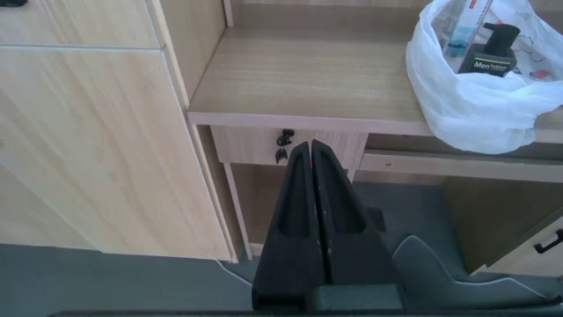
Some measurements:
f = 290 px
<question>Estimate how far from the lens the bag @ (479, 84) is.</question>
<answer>About 0.397 m.</answer>
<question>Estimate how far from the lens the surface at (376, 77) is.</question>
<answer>About 0.561 m.</answer>
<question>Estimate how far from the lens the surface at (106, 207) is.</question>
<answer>About 0.734 m.</answer>
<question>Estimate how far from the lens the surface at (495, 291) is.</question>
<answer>About 0.988 m.</answer>
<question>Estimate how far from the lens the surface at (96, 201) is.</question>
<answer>About 0.716 m.</answer>
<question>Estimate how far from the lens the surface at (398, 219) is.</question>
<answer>About 1.118 m.</answer>
